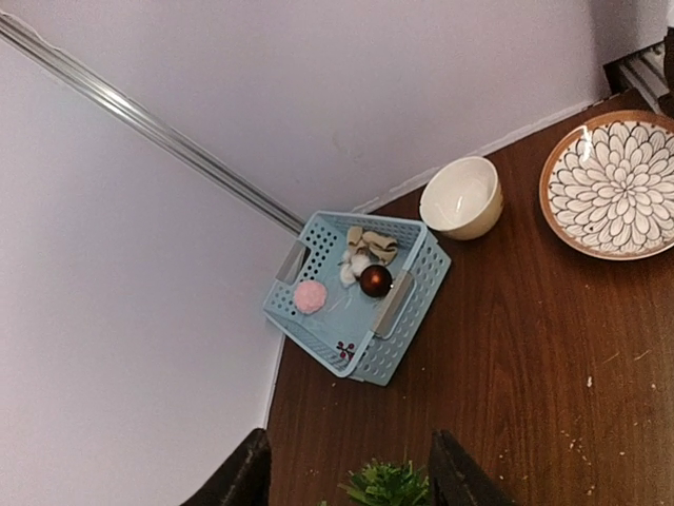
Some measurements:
which way to nudge the arm for the pale-blue perforated plastic basket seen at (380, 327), left or right
Right
What is the projected distance from the fingertips to the pale-blue perforated plastic basket along the approach direction?
269 millimeters
